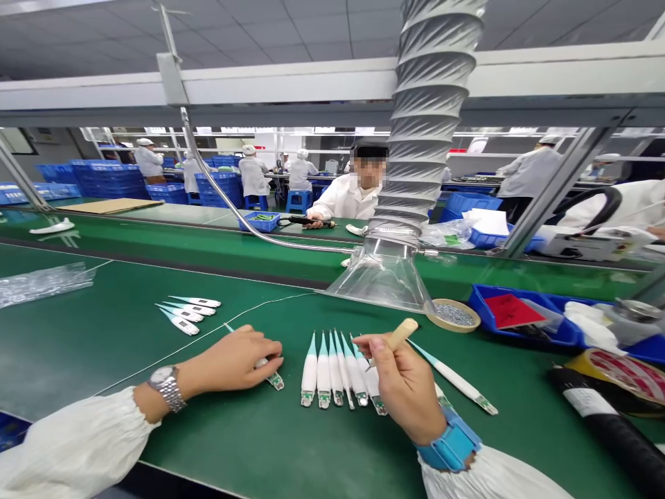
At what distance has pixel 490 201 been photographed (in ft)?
10.713

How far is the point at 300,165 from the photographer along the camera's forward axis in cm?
333.1

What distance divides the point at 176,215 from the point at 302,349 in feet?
3.559

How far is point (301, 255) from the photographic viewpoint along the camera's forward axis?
2.142ft

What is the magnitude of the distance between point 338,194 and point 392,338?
1034 millimetres

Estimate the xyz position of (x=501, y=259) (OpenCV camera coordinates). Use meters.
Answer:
(0.556, 0.046, 0.811)

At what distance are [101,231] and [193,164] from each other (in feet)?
11.532

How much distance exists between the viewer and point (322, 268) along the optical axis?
56.0cm

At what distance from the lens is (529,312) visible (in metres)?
0.398

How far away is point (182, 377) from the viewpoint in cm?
21.4

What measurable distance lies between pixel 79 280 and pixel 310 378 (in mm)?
589

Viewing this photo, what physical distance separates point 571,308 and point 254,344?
514 millimetres

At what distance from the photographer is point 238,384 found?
0.235 metres

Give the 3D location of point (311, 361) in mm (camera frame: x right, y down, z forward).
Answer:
(-32, 217, 315)

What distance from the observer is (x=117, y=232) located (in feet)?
2.508

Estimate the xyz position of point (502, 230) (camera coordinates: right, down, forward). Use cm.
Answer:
(65.7, -9.7, 95.1)

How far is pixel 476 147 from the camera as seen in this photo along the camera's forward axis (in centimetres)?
393.7

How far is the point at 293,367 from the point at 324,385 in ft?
0.173
